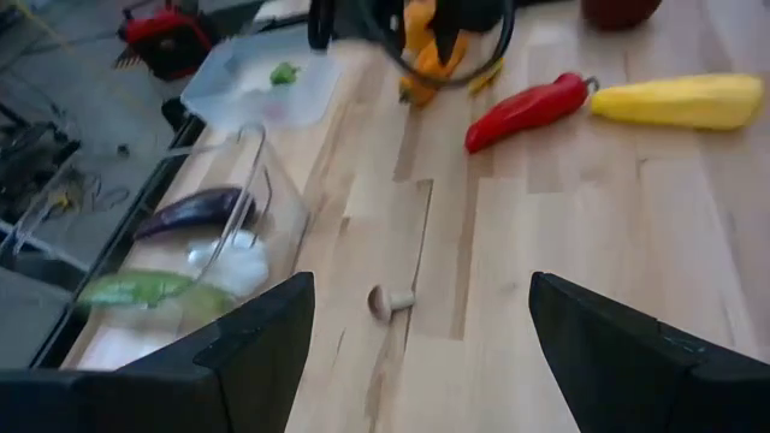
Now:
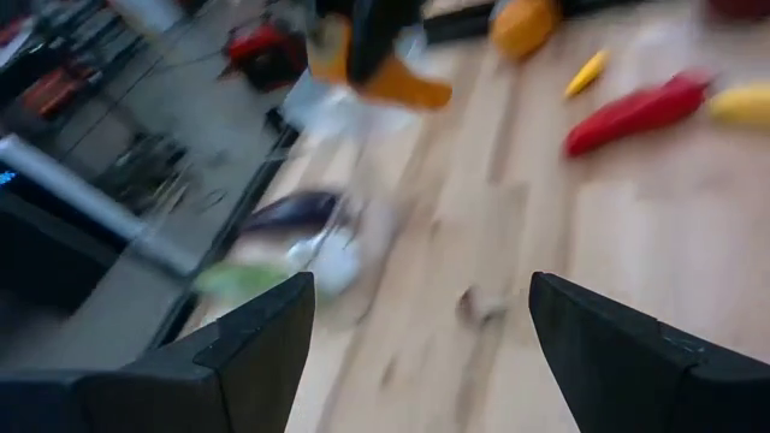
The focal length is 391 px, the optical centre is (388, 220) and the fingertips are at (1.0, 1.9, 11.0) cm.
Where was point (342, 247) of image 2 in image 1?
[247, 249]
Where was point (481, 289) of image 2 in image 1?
[389, 284]
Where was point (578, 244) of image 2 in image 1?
[478, 237]
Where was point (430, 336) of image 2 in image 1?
[340, 333]
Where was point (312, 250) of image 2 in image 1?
[213, 254]
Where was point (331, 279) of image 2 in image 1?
[237, 283]
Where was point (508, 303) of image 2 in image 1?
[414, 298]
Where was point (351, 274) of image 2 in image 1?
[258, 277]
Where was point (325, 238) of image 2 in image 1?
[226, 241]
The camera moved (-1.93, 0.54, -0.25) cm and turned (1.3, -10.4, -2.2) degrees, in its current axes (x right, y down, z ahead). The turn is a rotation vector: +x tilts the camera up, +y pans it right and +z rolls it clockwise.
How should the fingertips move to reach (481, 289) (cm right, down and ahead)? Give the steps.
In image 1: (389, 284)
Lens distortion: small
Without the rotation = (389, 284) rotated by (-1.3, 10.4, 2.2) degrees = (458, 296)
Parallax in x = 458 - 481 = -23 px
Pixels from centre = 458 - 388 = 70 px
Depth = (focal length * move right - pixels from centre * move ahead) / parallax = (391 * (-1.93) - 70 * (-0.25)) / (-23) = (-754.63 - (-17.5)) / (-23) = -737.13 / (-23) = 32.0 cm
Right of the camera = (x - centre x) * depth / focal length = (481 - 388) * 32.0 / 391 = 7.6 cm
Down from the camera = (y - centre y) * depth / focal length = (289 - 220) * 32.0 / 391 = 5.6 cm
Offset = (right, down, depth) - fingertips = (7.6, 5.6, 32.0) - (1.0, 1.9, 11.0) = (6.6, 3.7, 21.0) cm
Between the fingers? no
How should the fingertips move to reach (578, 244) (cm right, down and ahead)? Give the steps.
In image 1: (478, 237)
Lens distortion: small
Without the rotation = (478, 237) rotated by (-1.3, 10.4, 2.2) degrees = (556, 252)
Parallax in x = 556 - 578 = -22 px
Pixels from centre = 556 - 388 = 168 px
Depth = (focal length * move right - pixels from centre * move ahead) / parallax = (391 * (-1.93) - 168 * (-0.25)) / (-22) = (-754.63 - (-42)) / (-22) = -712.63 / (-22) = 32.4 cm
Right of the camera = (x - centre x) * depth / focal length = (578 - 388) * 32.4 / 391 = 15.7 cm
Down from the camera = (y - centre y) * depth / focal length = (244 - 220) * 32.4 / 391 = 2.0 cm
Offset = (right, down, depth) - fingertips = (15.7, 2.0, 32.4) - (1.0, 1.9, 11.0) = (14.7, 0.1, 21.4) cm
Between the fingers? no
